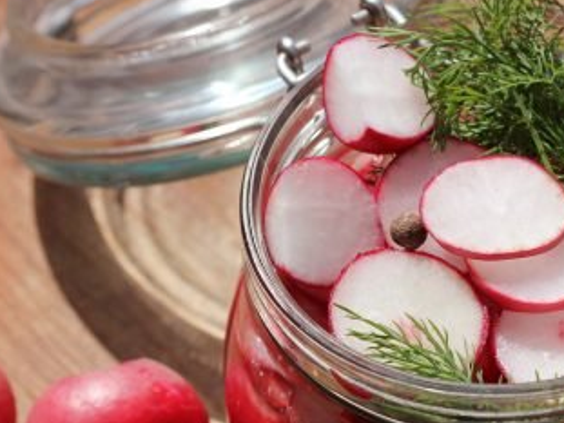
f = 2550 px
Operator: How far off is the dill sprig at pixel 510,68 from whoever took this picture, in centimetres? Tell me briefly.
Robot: Maybe 50.9 centimeters.
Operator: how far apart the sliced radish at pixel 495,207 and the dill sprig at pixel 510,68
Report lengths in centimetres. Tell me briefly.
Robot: Estimated: 3.4 centimeters.
